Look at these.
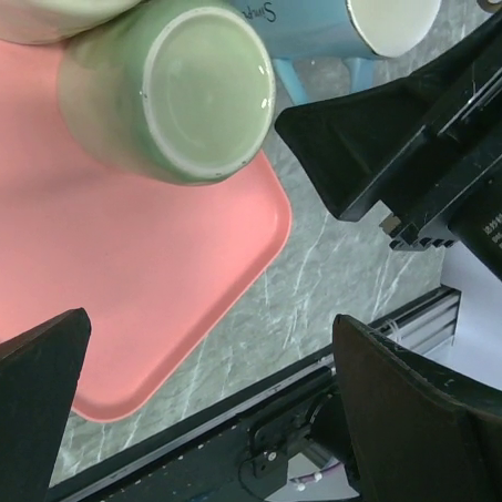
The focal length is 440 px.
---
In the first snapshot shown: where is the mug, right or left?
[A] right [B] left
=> B
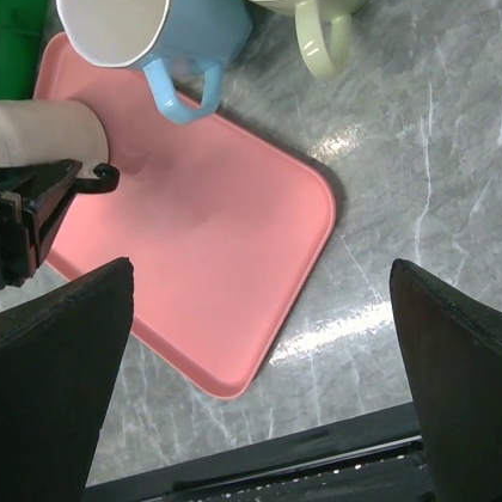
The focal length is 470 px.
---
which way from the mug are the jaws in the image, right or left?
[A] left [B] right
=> B
